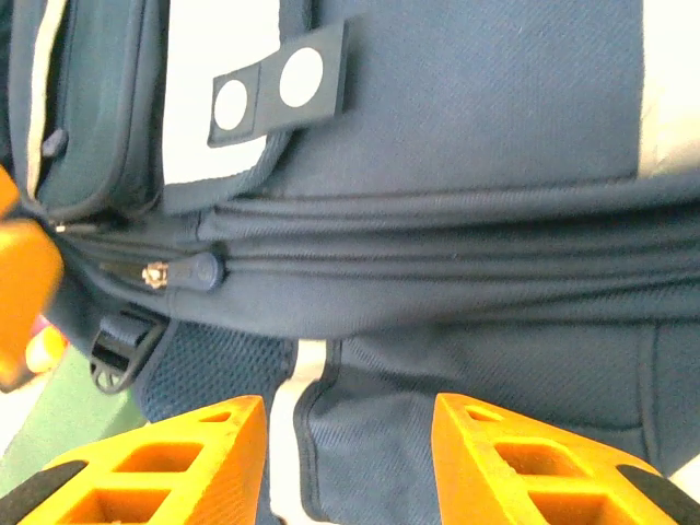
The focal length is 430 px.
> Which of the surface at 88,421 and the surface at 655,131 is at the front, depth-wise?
surface at 655,131
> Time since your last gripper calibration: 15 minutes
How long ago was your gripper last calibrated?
My gripper was last calibrated 15 minutes ago.
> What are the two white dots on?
The two white dots are on a dark tab or strap.
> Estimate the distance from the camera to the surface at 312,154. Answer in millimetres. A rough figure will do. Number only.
120
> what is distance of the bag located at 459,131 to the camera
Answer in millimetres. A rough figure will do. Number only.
96
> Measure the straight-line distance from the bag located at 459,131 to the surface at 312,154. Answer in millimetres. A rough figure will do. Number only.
42
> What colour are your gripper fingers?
Yellow-orange
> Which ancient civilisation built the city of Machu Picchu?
Machu Picchu was built by the Inca civilisation.
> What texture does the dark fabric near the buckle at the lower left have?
It has a mesh-like texture with a pattern of small dots.
